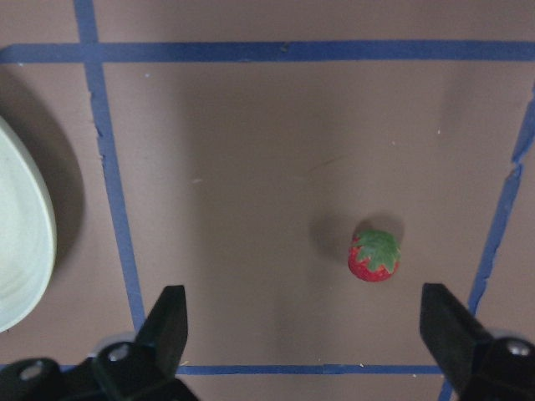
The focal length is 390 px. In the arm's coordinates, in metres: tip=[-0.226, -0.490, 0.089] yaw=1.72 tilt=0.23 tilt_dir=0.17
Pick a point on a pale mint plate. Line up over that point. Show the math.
Pale mint plate: at (27, 213)
Spot straight below the gripper: (294, 201)
Offset right in the picture ≈ -0.158 m
Offset up in the picture ≈ 0.001 m
Picture right, in the arm's axes = (cos(yaw), sin(yaw)) = (cos(1.72), sin(1.72)) = (-0.149, 0.989)
Picture up, in the arm's axes = (-sin(yaw), cos(yaw)) = (-0.989, -0.149)
Move = offset right × picture right + offset up × picture up = -0.158 × (-0.149, 0.989) + 0.001 × (-0.989, -0.149) = (0.023, -0.156) m
New position = tip + move = (-0.226, -0.490) + (0.023, -0.156) = (-0.203, -0.646) m
Length of the move = √(0.023² + (-0.156)²) = 0.158 m
Lined up before the move (within 0.02 m)? 0.158 ≥ 0.02, so no
